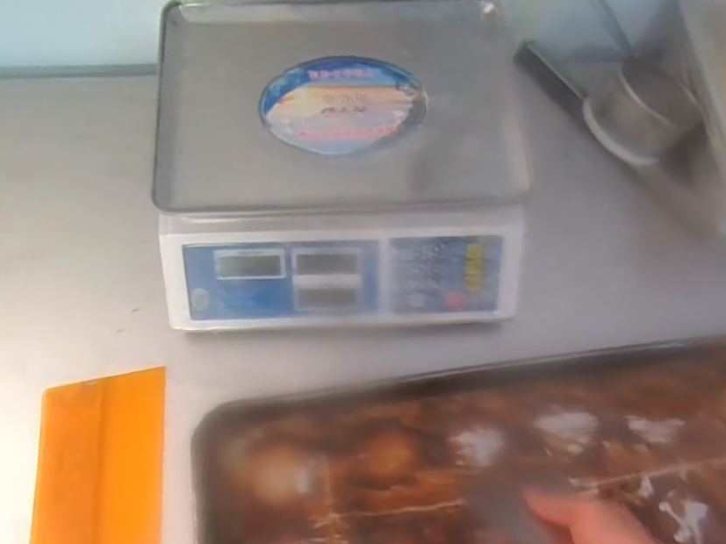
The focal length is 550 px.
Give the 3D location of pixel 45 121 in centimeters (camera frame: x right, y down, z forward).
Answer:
(-33.1, -15.7, 56.5)

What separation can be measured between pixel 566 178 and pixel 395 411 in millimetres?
344

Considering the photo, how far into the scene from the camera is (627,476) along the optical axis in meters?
0.532

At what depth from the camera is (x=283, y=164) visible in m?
0.502

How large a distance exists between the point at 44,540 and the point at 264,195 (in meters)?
0.360

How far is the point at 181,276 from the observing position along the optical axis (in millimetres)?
499

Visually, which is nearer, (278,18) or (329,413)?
(329,413)

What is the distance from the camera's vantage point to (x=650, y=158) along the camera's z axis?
2.004ft

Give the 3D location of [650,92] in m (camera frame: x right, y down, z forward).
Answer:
(0.329, -0.205, 0.641)

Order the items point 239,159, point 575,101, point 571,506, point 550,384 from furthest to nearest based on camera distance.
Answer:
point 575,101, point 550,384, point 239,159, point 571,506

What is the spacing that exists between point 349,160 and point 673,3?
16.37 inches

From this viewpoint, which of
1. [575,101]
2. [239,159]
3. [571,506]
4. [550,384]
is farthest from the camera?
[575,101]

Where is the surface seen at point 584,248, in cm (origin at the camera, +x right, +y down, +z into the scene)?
(26.8, -2.8, 67.6)

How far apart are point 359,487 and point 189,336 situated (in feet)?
0.735

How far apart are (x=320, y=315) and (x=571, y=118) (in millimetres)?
376

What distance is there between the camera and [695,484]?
1.765 ft

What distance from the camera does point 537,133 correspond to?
65.7 cm

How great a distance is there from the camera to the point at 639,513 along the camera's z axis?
524 mm

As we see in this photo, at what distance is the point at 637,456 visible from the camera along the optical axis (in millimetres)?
541

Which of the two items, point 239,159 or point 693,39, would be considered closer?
point 239,159

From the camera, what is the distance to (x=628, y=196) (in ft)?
2.123

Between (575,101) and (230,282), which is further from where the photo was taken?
(575,101)

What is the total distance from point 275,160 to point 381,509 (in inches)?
13.24
